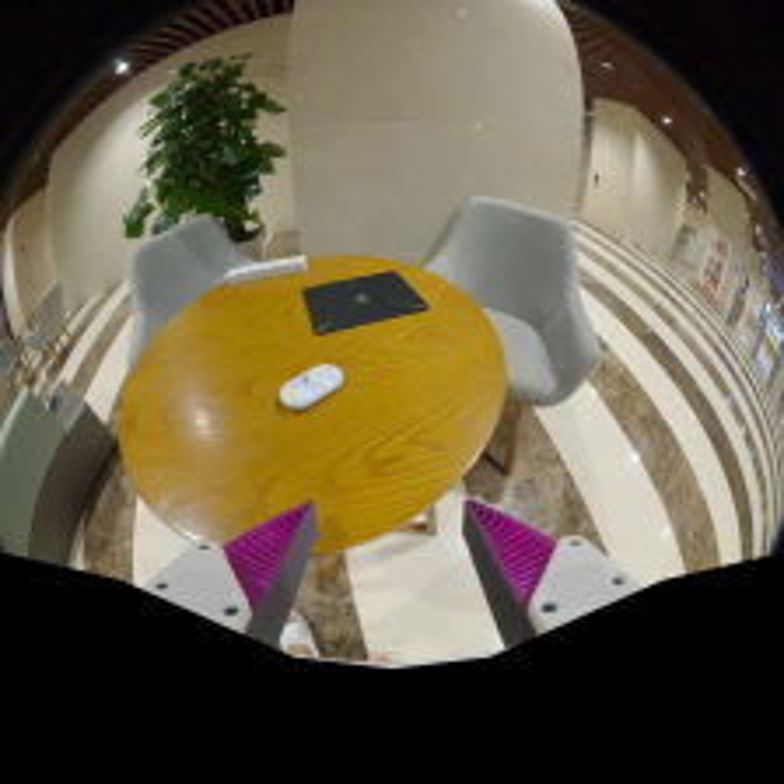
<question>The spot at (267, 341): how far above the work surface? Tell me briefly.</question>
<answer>Its height is 0.0 inches.</answer>
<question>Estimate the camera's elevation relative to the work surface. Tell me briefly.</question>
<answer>It's 13.8 inches up.</answer>
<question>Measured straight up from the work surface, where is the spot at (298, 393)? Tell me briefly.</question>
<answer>It's 0.8 inches up.</answer>
